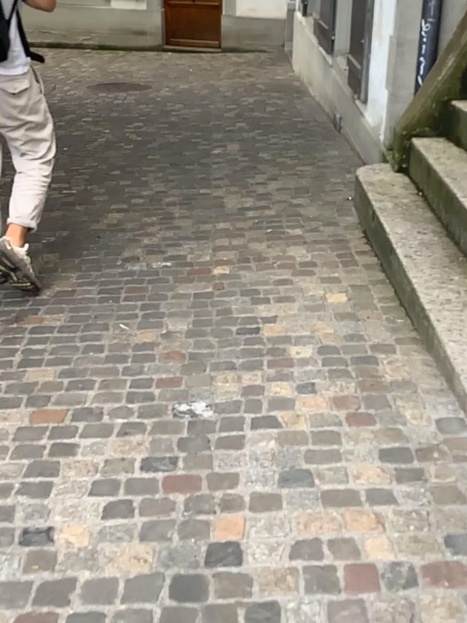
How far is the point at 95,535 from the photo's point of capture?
7.53 ft

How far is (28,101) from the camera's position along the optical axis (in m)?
3.72

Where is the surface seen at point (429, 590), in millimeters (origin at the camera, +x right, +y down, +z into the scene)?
(442, 628, 2038)

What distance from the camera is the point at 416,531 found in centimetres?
224

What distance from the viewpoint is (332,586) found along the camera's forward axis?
2070mm

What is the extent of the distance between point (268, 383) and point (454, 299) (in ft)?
2.71

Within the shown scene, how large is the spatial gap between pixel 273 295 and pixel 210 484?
4.60 feet

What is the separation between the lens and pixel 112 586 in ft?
6.94

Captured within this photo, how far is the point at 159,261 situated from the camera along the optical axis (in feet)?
13.8

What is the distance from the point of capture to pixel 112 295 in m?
3.83

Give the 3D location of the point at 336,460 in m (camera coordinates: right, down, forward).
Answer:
(0.29, 0.42, 2.57)

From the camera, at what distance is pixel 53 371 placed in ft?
10.4

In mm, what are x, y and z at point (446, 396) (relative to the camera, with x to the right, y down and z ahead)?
(686, 273, 2876)

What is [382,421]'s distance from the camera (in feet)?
9.02
